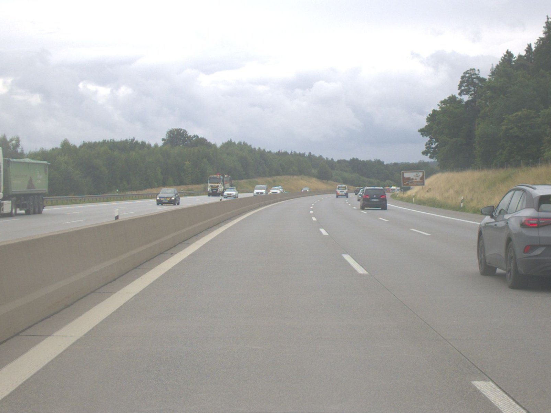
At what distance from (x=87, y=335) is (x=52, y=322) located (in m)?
1.15

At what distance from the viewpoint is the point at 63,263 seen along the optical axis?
577 inches

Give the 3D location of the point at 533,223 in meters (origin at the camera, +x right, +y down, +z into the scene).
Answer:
(3.75, 0.24, 17.10)

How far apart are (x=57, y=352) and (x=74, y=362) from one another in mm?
674

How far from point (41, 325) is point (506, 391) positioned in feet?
18.7

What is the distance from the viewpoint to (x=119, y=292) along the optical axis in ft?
55.1

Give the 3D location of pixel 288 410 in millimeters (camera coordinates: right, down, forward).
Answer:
(90, 1385, 8070)

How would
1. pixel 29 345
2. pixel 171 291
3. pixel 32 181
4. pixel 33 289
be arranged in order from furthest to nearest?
pixel 32 181, pixel 171 291, pixel 33 289, pixel 29 345

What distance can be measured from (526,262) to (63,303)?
722cm

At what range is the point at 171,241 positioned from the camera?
1068 inches

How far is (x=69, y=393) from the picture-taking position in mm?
8610

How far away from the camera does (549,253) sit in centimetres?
1598

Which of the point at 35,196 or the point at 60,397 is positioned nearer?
the point at 60,397

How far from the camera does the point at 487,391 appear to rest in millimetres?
8943

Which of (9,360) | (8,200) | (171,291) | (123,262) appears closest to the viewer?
(9,360)

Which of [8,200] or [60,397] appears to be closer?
[60,397]

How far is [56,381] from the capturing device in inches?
365

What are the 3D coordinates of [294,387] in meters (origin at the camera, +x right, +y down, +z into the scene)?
(0.14, 1.37, 9.00)

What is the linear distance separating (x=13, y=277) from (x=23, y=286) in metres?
0.38

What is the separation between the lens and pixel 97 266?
1711cm

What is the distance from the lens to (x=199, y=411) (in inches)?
316

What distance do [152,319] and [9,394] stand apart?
16.0ft

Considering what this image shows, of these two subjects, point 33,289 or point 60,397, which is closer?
point 60,397
